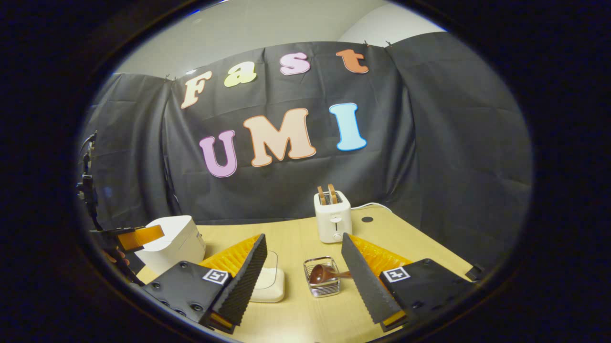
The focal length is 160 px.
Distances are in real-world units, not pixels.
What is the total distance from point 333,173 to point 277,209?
1.340 feet

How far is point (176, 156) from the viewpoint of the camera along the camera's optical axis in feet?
2.55

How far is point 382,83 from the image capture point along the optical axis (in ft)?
2.50

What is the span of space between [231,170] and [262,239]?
810 mm

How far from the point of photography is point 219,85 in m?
0.72

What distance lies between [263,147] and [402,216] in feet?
3.37

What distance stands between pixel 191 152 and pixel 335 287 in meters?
1.08

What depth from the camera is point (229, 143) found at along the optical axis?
797 millimetres

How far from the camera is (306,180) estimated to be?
852mm

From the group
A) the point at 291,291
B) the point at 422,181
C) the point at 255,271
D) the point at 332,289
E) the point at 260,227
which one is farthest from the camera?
the point at 422,181

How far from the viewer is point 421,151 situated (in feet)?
2.54

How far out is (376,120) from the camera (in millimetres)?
795

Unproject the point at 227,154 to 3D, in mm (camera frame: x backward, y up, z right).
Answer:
(-810, 142, -460)

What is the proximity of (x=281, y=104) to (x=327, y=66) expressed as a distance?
0.45 meters

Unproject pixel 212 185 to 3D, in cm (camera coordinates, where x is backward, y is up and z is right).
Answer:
(-83.8, -7.0, -58.7)

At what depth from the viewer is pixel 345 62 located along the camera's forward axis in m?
0.74

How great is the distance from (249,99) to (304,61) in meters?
0.47

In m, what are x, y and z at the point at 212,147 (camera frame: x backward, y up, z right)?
(-0.800, 0.194, -0.574)

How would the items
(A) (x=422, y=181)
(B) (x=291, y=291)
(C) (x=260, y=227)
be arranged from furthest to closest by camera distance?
1. (A) (x=422, y=181)
2. (C) (x=260, y=227)
3. (B) (x=291, y=291)

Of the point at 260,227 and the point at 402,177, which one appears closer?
the point at 260,227

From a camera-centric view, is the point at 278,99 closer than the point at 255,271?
No

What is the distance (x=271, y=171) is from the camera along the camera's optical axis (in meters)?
0.84
